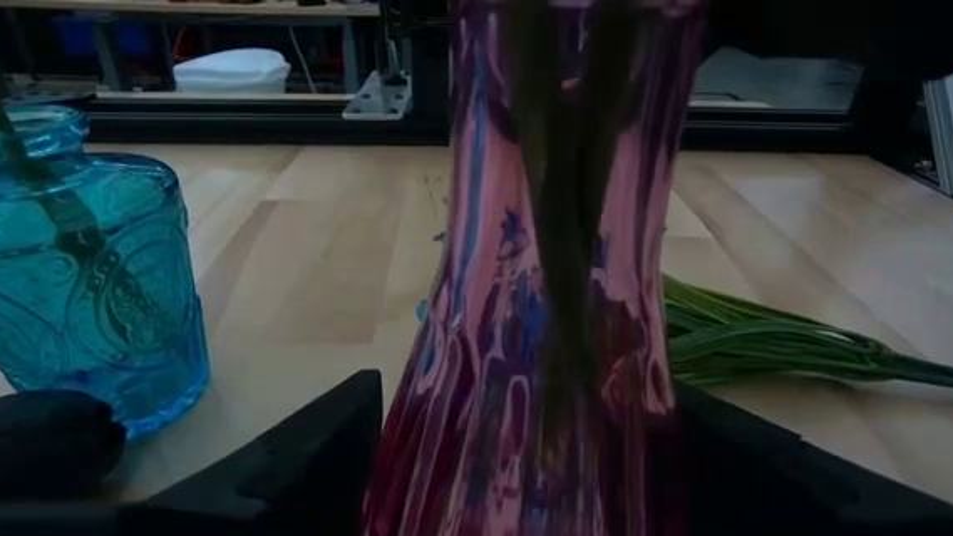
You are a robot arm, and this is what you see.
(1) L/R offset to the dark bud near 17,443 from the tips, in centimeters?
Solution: left: 12.9 cm
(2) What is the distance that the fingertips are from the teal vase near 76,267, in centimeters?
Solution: 12.9 cm
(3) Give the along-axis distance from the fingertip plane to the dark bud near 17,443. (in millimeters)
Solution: 23 mm
